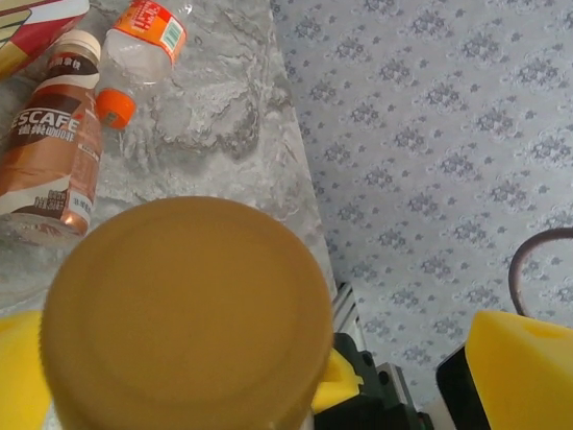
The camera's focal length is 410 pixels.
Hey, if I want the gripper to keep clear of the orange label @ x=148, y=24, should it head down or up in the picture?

down

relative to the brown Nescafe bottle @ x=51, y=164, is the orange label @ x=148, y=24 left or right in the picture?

right

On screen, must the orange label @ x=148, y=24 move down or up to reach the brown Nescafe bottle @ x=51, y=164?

down

